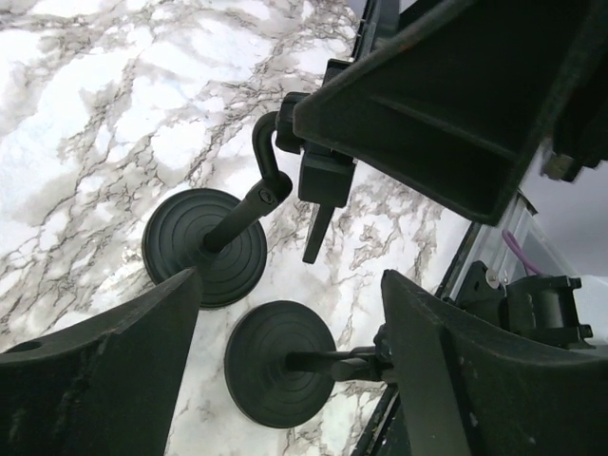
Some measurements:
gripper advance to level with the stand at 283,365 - 4 cm
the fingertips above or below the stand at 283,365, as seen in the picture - above
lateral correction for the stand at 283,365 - left
